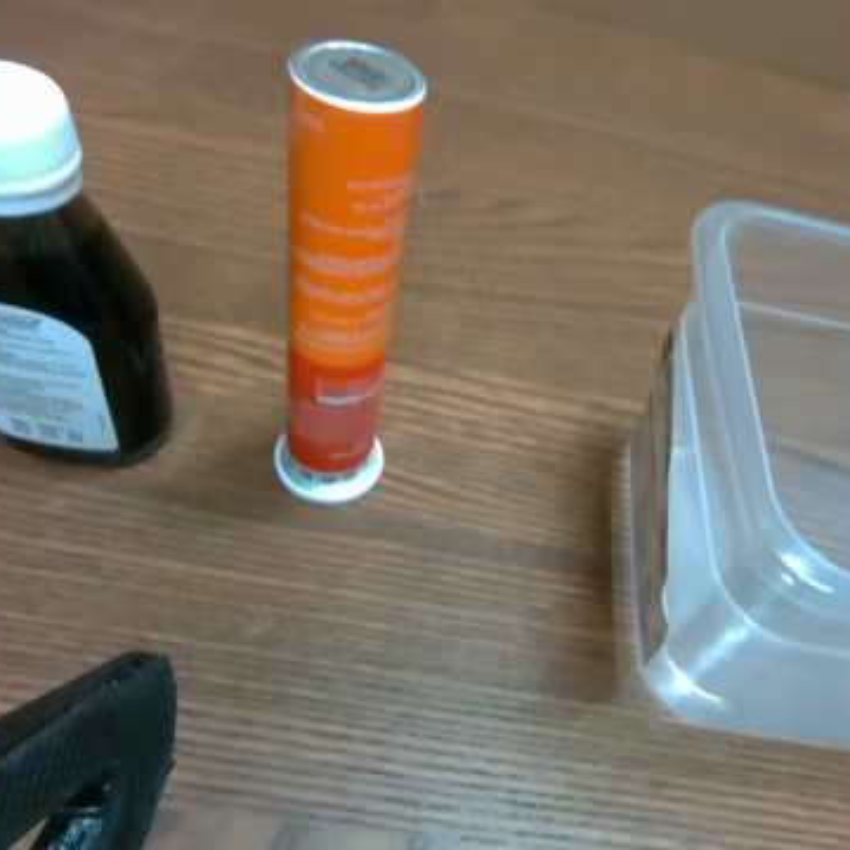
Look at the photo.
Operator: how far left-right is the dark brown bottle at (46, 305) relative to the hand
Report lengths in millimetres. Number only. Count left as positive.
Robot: 118
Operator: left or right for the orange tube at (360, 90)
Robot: left
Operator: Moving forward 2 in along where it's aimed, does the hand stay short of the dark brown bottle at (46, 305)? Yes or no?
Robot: yes
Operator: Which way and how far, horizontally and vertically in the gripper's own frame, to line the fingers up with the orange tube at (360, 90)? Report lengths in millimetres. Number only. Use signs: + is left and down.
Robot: 34, -66
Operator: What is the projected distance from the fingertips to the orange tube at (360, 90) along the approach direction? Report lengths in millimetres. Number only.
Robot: 92
